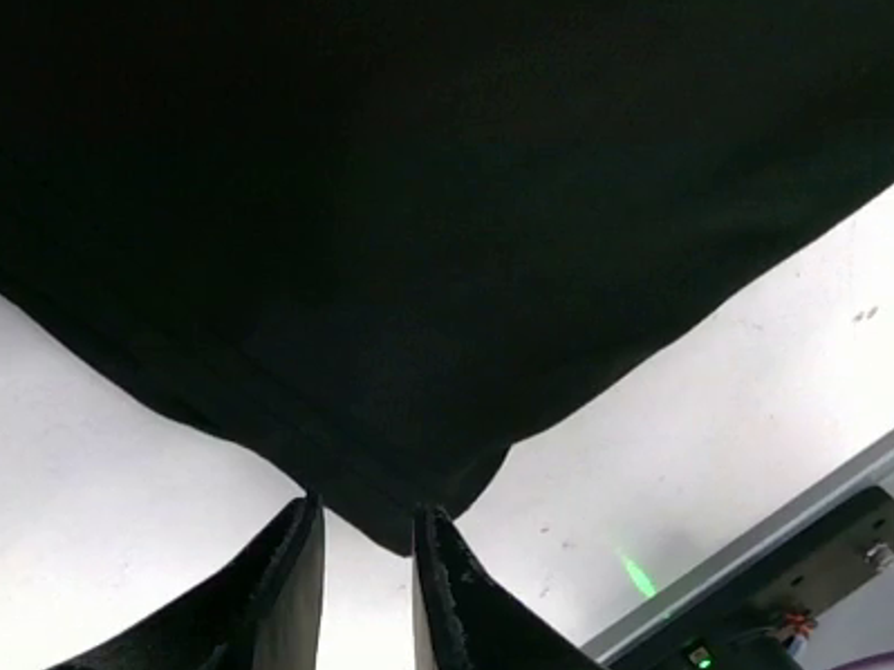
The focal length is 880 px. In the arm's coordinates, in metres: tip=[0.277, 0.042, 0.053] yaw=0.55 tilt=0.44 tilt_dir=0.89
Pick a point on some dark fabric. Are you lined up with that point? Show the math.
Dark fabric: pixel (364, 164)
Where the gripper would land: (285, 363)
Offset right in the image ~ 0.018 m
Offset up in the image ~ 0.042 m
Image right, in the arm's axes = (cos(yaw), sin(yaw)) = (cos(0.55), sin(0.55)) = (0.853, 0.523)
Image up, in the arm's axes = (-sin(yaw), cos(yaw)) = (-0.523, 0.853)
Move = offset right * image right + offset up * image up = 0.018 * (0.853, 0.523) + 0.042 * (-0.523, 0.853) = (-0.007, 0.045) m
Target = tip + move = (0.277, 0.042) + (-0.007, 0.045) = (0.270, 0.087) m
Length of the move = sqrt((-0.007)**2 + 0.045**2) = 0.046 m
Lined up (within 0.02 m)? 0.046 >= 0.02, so no
